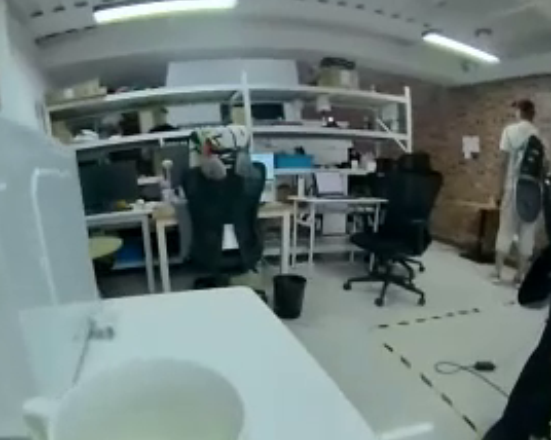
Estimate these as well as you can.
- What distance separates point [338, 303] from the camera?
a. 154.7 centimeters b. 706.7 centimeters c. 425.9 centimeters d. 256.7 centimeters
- d.
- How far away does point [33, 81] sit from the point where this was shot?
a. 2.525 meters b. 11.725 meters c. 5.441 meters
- a.
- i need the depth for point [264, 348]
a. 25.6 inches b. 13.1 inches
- b.
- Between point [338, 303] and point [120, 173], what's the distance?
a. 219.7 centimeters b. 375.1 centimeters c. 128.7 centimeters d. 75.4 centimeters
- a.
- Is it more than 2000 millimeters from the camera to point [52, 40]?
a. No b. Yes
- b.
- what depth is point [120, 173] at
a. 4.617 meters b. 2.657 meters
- b.
